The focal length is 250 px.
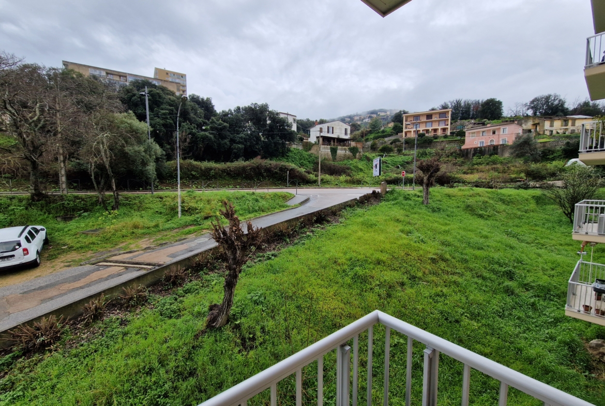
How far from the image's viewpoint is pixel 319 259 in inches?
266

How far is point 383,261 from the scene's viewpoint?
22.3ft

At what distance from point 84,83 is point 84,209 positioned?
12.9 m

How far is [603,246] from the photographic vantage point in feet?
36.1

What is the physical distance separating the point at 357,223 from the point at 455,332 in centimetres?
579

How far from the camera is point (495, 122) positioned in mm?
45750

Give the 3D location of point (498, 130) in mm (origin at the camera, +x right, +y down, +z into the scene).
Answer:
(30469, -11240, 39125)

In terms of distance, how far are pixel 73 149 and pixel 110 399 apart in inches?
669

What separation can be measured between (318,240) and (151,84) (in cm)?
3615

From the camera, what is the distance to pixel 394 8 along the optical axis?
190 cm

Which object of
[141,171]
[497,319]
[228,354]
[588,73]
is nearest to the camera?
[228,354]

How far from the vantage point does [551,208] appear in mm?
15891

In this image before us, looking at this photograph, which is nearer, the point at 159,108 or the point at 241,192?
the point at 241,192

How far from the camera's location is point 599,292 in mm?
5426

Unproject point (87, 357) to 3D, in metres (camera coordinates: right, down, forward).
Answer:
(-3.05, 2.20, 3.58)

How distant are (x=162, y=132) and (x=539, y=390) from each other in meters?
31.5

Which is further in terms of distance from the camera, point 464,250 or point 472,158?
point 472,158

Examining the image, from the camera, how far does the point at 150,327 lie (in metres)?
4.22

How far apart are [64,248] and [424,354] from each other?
482 inches

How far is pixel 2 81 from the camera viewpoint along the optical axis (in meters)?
10.5

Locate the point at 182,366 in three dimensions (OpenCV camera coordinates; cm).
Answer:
(-160, 219, 336)

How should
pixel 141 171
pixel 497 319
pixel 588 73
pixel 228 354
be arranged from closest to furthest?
pixel 228 354 < pixel 497 319 < pixel 588 73 < pixel 141 171

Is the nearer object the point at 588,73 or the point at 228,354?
the point at 228,354
